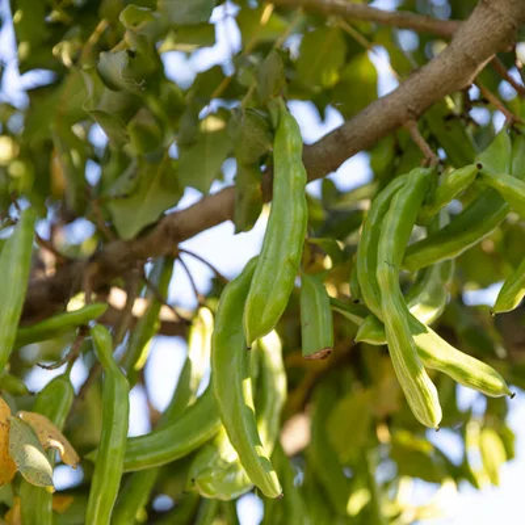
Operator: camera to the yellow leaf at (29, 456) distance pls
(Unit: inches) Answer in JSON.
Robot: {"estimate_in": 33.4}
Operator: What distance is the curved seed pod at (398, 305) from the camera at? (Unit: inches) Answer in JSON.
Robot: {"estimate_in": 32.9}
Operator: checking depth order, the spot at (412, 372) or the spot at (507, 19) nearer the camera? Answer in JSON.
Robot: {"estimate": "spot at (412, 372)"}
Operator: Give the 3D distance separating the curved seed pod at (398, 305) and the yellow leaf at (29, 456). (Unit: inches) Answer in JSON.
Robot: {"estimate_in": 8.5}
Operator: Give an estimate of the distance between the spot at (412, 372) and the spot at (507, 19). (Unit: inches) Answer in JSON.
Robot: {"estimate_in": 10.0}
